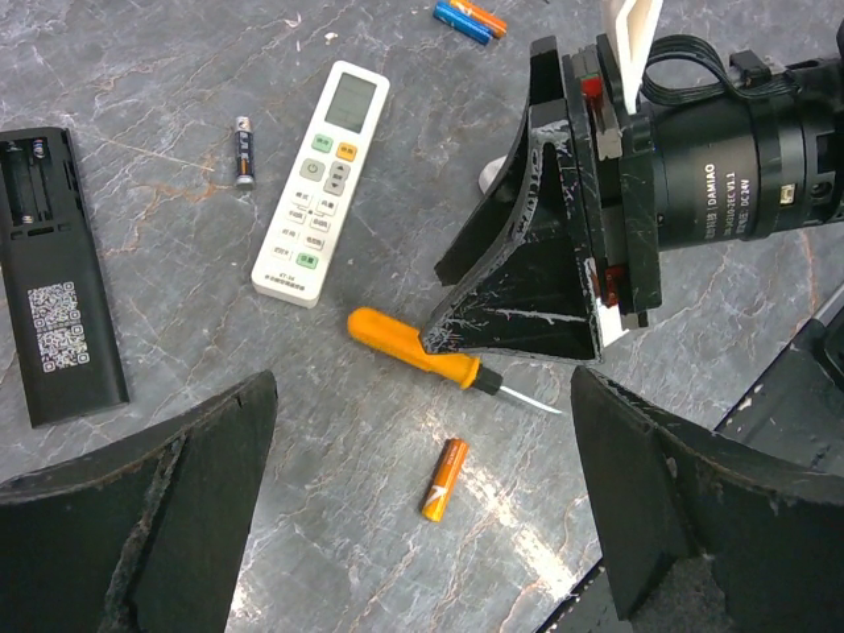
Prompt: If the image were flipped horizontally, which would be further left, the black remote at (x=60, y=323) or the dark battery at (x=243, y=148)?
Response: the dark battery

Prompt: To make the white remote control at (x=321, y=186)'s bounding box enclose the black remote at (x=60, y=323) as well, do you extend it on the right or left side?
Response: left

